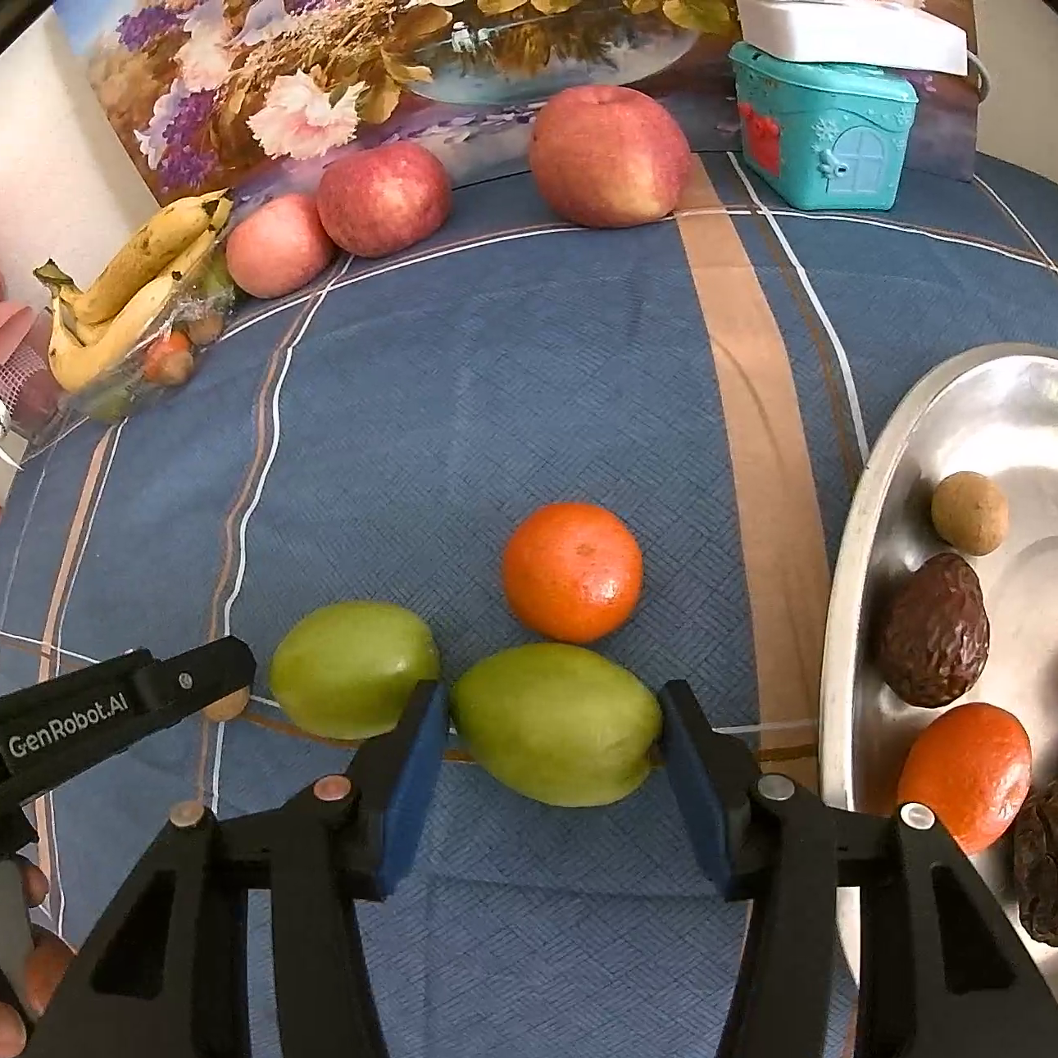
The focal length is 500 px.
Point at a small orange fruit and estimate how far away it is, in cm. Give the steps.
Position in the image: (570, 560)
Edges: (502, 572), (642, 572)
Span in the image = 642 - 502 = 140 px
Physical span ≈ 3.4 cm
Distance from the camera = focal length * physical span / span in the image = 500 * 3.4 / 140 = 12.1 cm
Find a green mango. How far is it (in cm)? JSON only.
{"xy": [556, 723], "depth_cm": 10.3}
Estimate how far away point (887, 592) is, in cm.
10.6
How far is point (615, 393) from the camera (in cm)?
15.7
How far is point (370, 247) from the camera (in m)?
0.222
